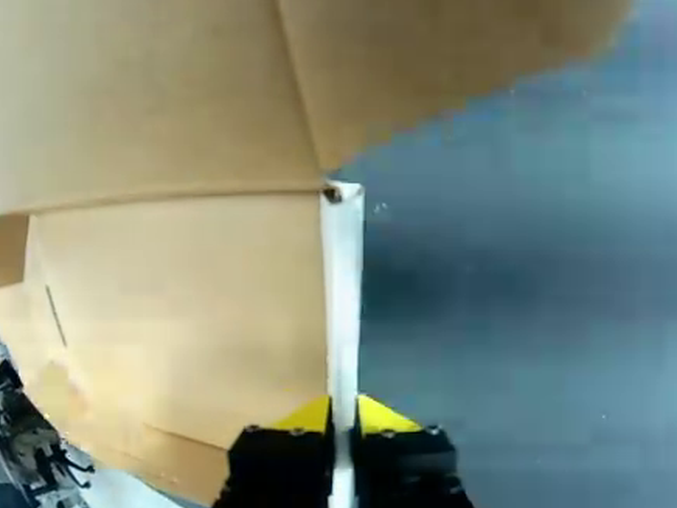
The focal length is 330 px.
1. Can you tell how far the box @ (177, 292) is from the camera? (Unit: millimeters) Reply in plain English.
Around 126 millimetres.
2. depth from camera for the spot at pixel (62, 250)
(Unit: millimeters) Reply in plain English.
133 millimetres, roughly.
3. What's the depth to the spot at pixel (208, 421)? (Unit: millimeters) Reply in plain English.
142 millimetres, roughly.
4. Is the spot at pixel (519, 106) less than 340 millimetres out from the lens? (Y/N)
Y.
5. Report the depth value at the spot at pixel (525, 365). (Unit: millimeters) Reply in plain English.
The camera is 139 millimetres from the spot at pixel (525, 365).
